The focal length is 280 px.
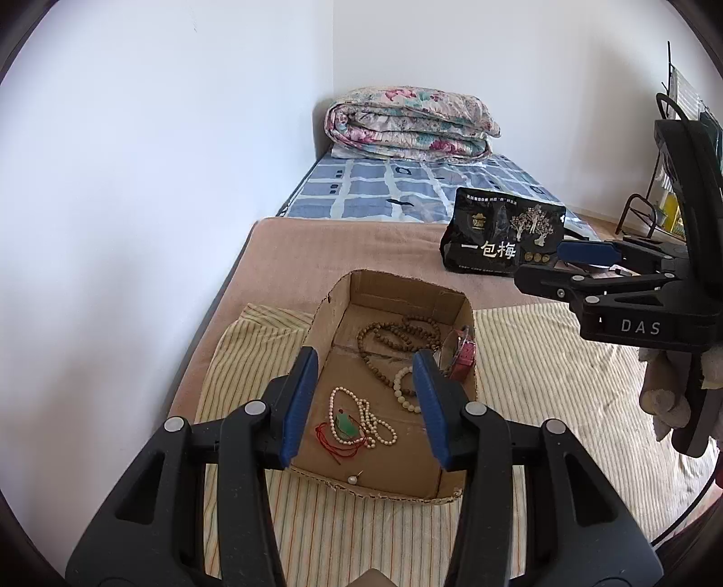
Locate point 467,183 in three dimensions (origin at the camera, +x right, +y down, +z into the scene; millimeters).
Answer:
(374, -363, 905)

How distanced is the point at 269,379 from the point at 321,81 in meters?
1.209

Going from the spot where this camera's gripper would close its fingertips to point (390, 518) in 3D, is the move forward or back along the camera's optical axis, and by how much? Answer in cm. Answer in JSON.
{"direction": "forward", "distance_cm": 6.3}

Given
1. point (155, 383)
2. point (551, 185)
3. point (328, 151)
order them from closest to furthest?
point (155, 383) < point (328, 151) < point (551, 185)

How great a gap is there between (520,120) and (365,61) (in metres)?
0.983

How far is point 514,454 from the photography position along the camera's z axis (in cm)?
6.2

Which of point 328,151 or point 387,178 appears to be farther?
point 328,151

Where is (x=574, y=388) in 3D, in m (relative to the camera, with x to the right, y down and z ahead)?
(0.295, 0.144, 0.285)

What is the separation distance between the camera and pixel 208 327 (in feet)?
1.188

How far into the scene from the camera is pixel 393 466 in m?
0.232

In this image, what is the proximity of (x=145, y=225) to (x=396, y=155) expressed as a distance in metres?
1.022

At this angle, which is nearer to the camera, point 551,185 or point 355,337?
point 355,337

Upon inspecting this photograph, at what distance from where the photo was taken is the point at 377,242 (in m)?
0.545

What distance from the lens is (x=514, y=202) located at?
41.6cm

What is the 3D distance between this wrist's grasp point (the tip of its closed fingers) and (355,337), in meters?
0.223

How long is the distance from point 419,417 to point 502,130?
171.7 centimetres

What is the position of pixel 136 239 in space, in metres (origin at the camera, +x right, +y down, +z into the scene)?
(-0.255, -0.050, 0.235)

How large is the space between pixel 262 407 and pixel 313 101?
3.781 ft

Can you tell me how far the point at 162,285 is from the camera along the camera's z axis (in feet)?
0.945

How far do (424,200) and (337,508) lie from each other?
0.714 m

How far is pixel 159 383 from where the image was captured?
272mm

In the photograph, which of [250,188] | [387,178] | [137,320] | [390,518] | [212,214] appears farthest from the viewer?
[387,178]

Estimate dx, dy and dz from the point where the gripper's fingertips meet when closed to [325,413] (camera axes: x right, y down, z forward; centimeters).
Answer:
(-3.9, 10.2, 14.2)

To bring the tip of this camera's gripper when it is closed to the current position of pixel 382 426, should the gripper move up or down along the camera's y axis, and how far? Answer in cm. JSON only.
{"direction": "down", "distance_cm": 11.4}

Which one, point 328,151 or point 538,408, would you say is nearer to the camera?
point 538,408

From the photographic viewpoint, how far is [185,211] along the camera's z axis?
0.322m

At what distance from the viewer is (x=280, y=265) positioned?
0.479m
